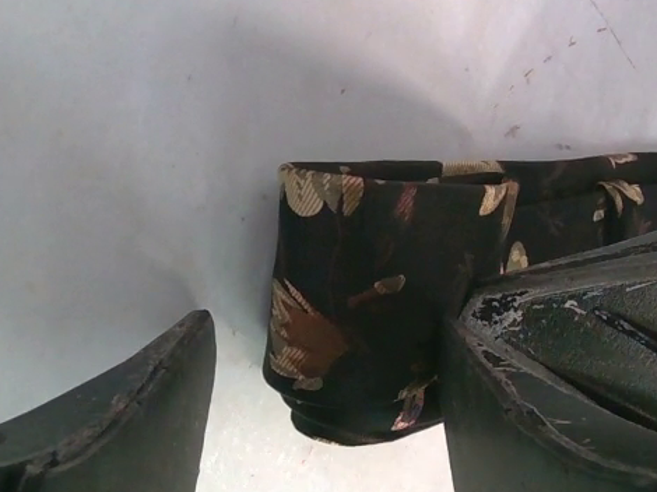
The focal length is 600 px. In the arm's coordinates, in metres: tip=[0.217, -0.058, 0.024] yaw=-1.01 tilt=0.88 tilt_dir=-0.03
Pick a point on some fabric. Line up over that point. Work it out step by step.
Fabric: at (399, 229)
Spot straight below the gripper: (321, 331)
Offset right in the picture ≈ 0.005 m
Offset up in the picture ≈ 0.027 m
Picture right, in the arm's axes = (cos(yaw), sin(yaw)) = (cos(-1.01), sin(-1.01)) = (0.532, -0.847)
Picture up, in the arm's axes = (-sin(yaw), cos(yaw)) = (0.847, 0.532)
Move = offset right × picture right + offset up × picture up = 0.005 × (0.532, -0.847) + 0.027 × (0.847, 0.532) = (0.026, 0.010) m
New position = tip + move = (0.217, -0.058) + (0.026, 0.010) = (0.243, -0.048) m
Length of the move = √(0.026² + 0.010²) = 0.028 m
Lined up before the move (within 0.02 m)? 0.028 ≥ 0.02, so no
